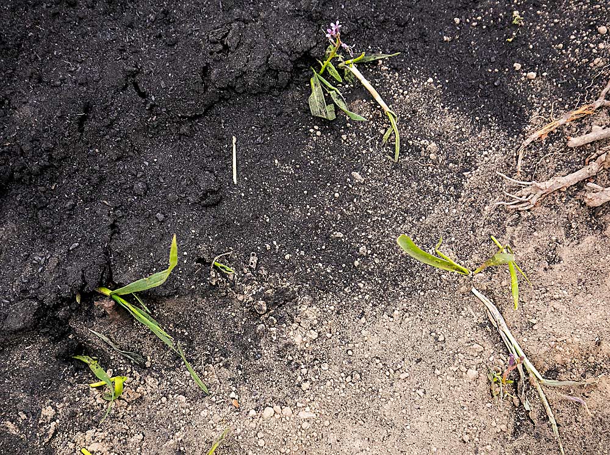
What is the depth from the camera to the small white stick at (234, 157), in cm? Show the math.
Edges: (233, 136), (234, 184)
Physical span parallel to the image plane ≈ 3.2 cm
Span in the image = √((234 - 233)² + (184 - 136)²) = 48 px
Focal length ≈ 550 px
Distance = focal length · physical span / span in the image = 550 · 3.2 / 48 = 36.7 cm
